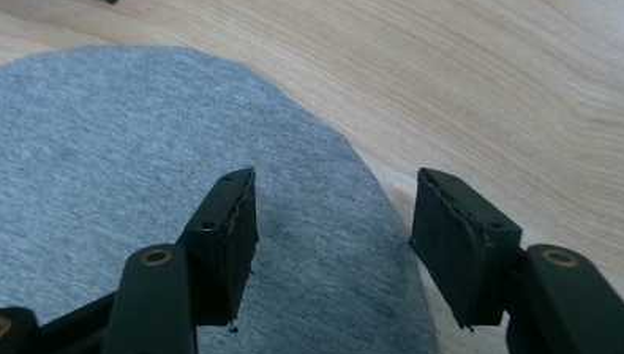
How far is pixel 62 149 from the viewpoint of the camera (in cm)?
12.5

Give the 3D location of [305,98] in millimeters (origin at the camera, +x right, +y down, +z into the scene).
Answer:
(-2, -30, 130)

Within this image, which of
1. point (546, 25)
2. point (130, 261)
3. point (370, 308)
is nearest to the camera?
point (130, 261)

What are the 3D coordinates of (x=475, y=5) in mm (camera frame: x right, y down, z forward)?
(66, -69, 137)

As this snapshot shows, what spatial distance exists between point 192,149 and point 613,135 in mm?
151

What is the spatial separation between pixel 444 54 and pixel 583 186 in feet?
0.221

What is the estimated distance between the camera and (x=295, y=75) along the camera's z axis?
133 millimetres

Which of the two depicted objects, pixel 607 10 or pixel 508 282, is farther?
pixel 607 10

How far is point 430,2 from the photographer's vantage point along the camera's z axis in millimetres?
138

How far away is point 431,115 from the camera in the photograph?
0.127 meters

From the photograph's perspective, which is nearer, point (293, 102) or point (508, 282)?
point (508, 282)

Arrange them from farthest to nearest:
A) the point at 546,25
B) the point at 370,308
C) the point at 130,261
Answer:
the point at 546,25 > the point at 370,308 > the point at 130,261

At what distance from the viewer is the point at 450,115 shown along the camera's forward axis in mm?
127

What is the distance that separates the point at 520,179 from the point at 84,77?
0.166m

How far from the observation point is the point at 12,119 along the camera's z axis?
127 millimetres

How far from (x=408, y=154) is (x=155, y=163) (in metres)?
0.091

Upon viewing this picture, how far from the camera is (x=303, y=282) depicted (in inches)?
4.42

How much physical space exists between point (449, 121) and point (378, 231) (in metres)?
0.050

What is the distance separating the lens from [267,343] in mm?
109

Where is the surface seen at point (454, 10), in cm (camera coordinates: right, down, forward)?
(5.7, -6.7, 13.7)

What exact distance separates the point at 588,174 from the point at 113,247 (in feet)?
0.549

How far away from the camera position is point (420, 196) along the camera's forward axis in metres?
0.093
